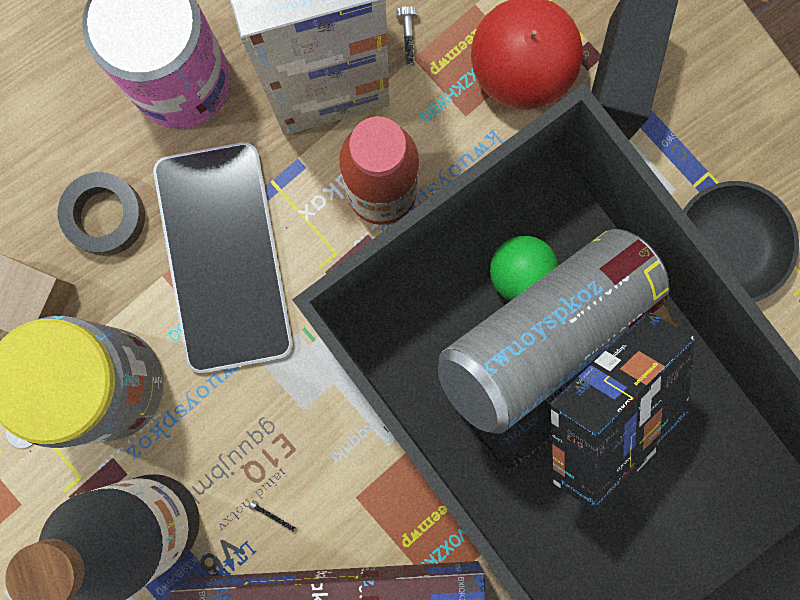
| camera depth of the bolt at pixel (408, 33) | 751 millimeters |
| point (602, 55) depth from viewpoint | 745 millimeters |
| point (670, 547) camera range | 730 millimeters |
